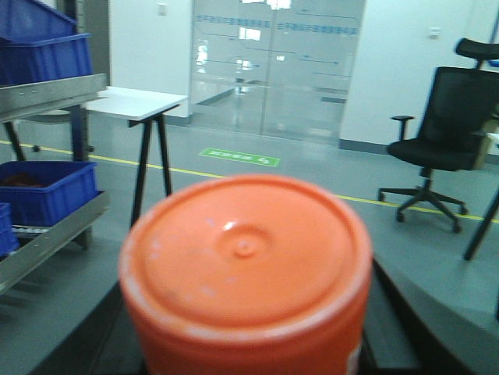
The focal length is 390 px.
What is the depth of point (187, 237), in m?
0.08
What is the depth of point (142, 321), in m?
0.07
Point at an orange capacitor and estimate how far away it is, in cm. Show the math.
Position in the image: (245, 269)
Edge pixels: (119, 275), (369, 275)
Span in the image = 369 - 119 = 250 px
Physical span ~ 4.9 cm
Distance from the camera = focal length * physical span / span in the image = 390 * 4.9 / 250 = 7.6 cm
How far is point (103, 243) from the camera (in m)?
2.09
